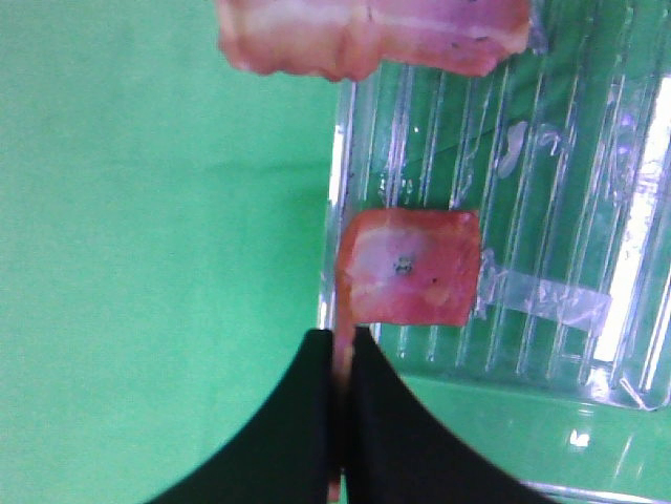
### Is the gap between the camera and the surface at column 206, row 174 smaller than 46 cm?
Yep.

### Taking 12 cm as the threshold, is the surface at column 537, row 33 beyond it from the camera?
Yep.

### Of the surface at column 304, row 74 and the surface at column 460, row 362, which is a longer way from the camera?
surface at column 460, row 362

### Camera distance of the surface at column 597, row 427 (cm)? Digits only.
20

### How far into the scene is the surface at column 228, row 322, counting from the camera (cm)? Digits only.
20

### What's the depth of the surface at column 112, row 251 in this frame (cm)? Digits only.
20

